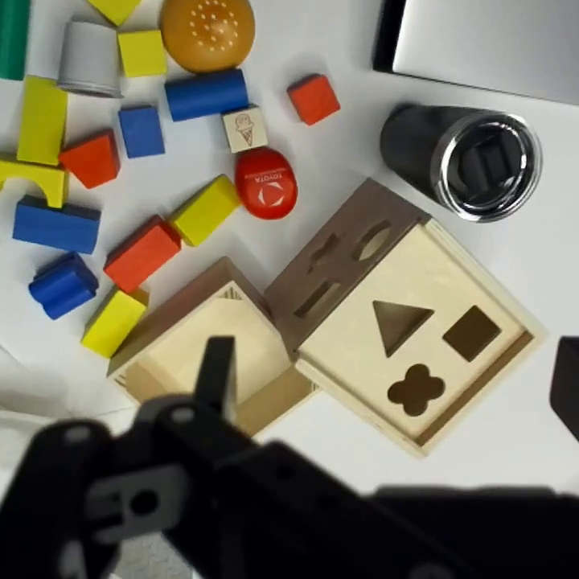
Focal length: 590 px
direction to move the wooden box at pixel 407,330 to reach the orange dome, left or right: left
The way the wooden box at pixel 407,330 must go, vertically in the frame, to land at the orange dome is up.
